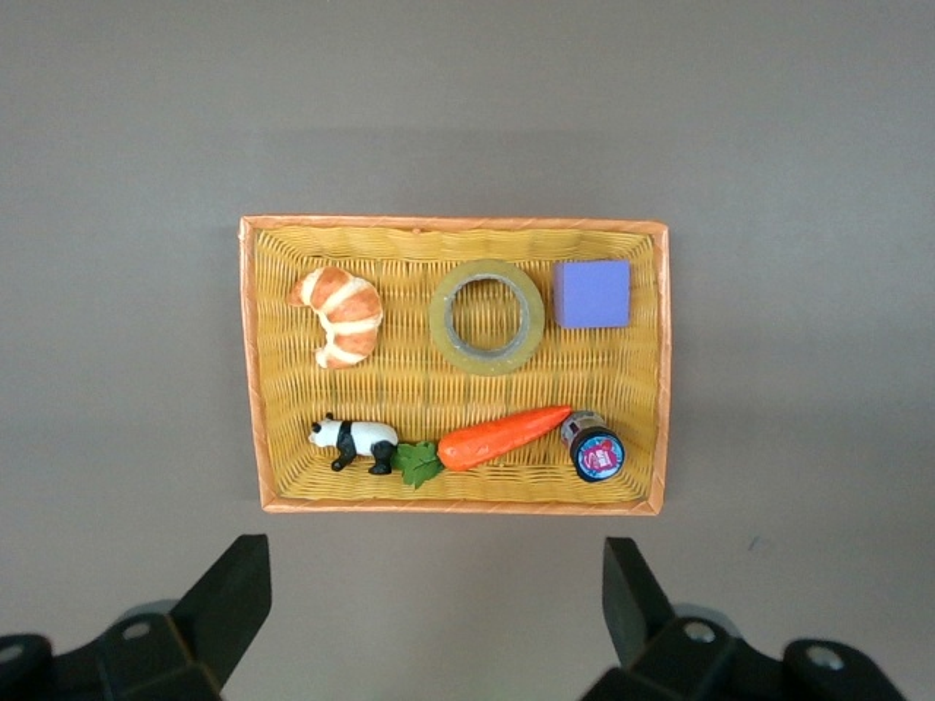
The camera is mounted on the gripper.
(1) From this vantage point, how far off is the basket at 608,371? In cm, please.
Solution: ~59.5 centimetres.
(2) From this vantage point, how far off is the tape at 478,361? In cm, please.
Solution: ~55.1 centimetres.
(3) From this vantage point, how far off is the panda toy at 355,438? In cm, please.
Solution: ~57.4 centimetres.
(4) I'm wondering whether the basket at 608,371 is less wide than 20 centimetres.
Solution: No.
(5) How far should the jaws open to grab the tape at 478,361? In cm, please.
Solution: ~10.9 centimetres.
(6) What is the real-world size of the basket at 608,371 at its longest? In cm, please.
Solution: ~39.9 centimetres.
